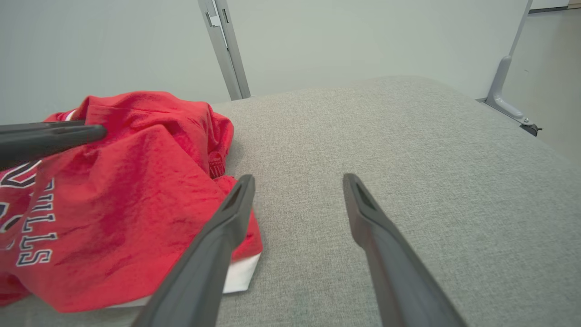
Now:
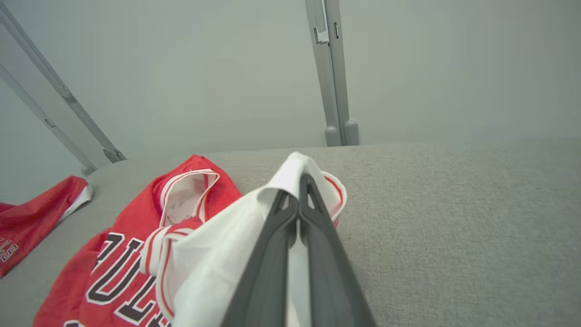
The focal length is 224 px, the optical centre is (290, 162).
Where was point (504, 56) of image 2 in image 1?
[349, 36]
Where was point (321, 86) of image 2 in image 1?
[220, 65]
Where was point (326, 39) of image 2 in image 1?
[218, 23]
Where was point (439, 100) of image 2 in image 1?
[314, 73]
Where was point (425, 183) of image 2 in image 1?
[283, 102]
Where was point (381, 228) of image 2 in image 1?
[251, 125]
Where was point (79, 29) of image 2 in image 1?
out of view
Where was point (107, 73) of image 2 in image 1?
out of view
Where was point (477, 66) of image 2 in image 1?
[334, 45]
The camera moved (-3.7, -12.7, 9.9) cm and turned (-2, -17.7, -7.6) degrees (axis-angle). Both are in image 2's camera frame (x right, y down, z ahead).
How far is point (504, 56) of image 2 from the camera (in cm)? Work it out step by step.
Match in image 1: (349, 36)
Lens distortion: too large to triangulate
Estimated depth ≈ 44.0 cm
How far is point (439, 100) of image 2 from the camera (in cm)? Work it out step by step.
Match in image 1: (314, 73)
Lens distortion: small
With the camera's turn undone = (314, 73) rotated by (2, 17.7, 7.6) degrees = (404, 64)
Parallax in y = 64 − 100 = -36 px
Pixels from centre = 64 − 162 = -98 px
Depth = (focal length × move down − pixels from centre × move ahead) ÷ parallax = (224 × (-12.7) − (-98) × 9.9) ÷ (-36) = (-2844.8 − (-970.2)) ÷ (-36) = -1874.6 ÷ (-36) = 52.1 cm
